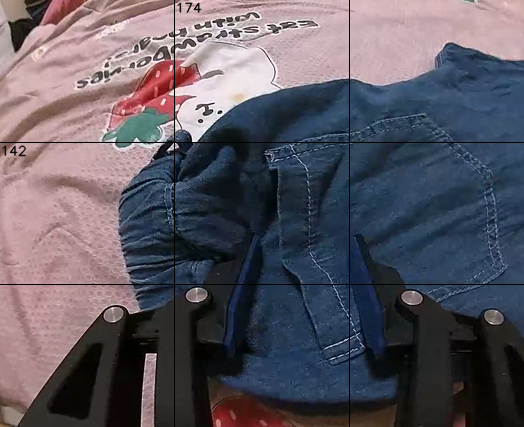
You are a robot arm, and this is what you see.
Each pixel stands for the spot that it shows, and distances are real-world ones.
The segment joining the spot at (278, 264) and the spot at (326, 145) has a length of 56 millimeters.
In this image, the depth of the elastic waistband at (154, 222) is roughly 103 millimeters.
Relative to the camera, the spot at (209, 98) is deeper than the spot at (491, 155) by 76 millimeters.
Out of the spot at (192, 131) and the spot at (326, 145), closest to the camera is the spot at (326, 145).
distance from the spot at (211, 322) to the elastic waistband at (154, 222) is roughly 49 millimeters
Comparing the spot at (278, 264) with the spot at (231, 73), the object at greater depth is the spot at (231, 73).
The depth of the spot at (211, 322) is 72 millimeters.
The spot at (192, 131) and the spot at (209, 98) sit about 38 millimeters from each other.
